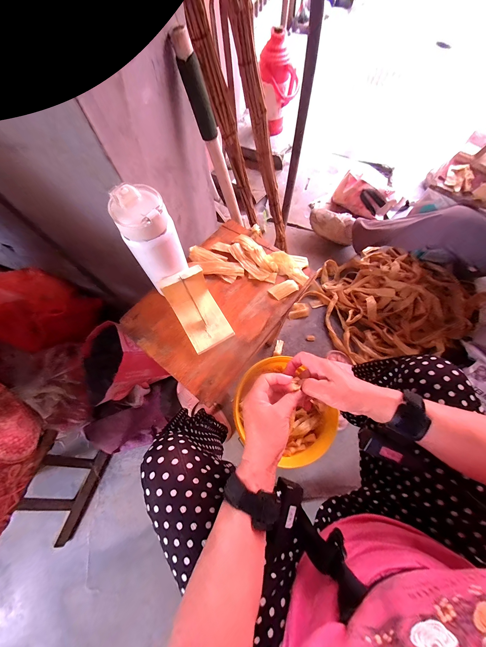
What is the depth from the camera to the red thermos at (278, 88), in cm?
114.3
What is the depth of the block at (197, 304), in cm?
38.9
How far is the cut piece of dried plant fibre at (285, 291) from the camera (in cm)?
45.3
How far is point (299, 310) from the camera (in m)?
0.870
